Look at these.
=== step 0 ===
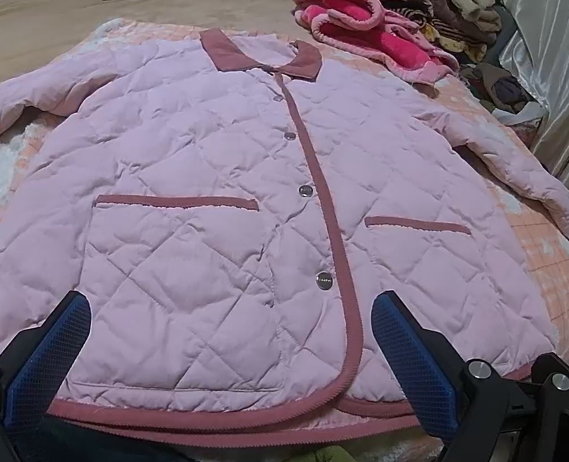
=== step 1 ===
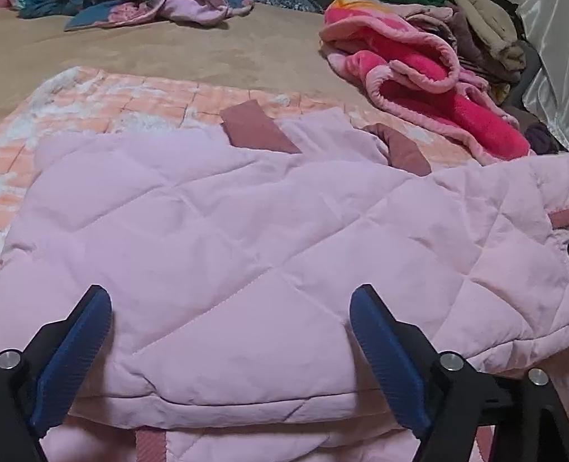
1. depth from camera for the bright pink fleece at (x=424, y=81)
The z-distance from the camera to the bright pink fleece at (x=424, y=81) is 557 mm.
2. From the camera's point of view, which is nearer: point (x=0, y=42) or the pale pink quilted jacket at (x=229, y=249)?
From the camera's viewpoint, the closer of point (x=0, y=42) and the pale pink quilted jacket at (x=229, y=249) is the pale pink quilted jacket at (x=229, y=249).
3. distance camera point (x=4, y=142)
The picture puts point (x=4, y=142) at a depth of 269 mm.
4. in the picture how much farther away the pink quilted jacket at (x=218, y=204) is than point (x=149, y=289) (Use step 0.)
The pink quilted jacket at (x=218, y=204) is more remote from the camera than point (x=149, y=289) by 62 mm.
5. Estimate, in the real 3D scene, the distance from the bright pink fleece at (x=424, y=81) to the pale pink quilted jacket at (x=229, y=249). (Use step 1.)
The distance separating the bright pink fleece at (x=424, y=81) and the pale pink quilted jacket at (x=229, y=249) is roughly 573 mm.
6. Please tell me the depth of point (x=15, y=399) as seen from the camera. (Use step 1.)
The picture puts point (x=15, y=399) at a depth of 50 mm.
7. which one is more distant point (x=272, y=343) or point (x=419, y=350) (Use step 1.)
Given point (x=272, y=343) and point (x=419, y=350), the farther one from the lens is point (x=272, y=343).
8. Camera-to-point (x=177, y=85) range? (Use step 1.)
Point (x=177, y=85) has a depth from the camera of 448 mm.
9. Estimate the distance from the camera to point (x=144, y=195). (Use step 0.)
The distance between the camera and point (x=144, y=195) comes out to 283 mm.
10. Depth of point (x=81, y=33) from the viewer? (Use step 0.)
Looking through the camera, point (x=81, y=33) is about 617 mm away.
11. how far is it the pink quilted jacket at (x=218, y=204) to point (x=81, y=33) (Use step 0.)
Between the pink quilted jacket at (x=218, y=204) and point (x=81, y=33), the distance is 694 mm.
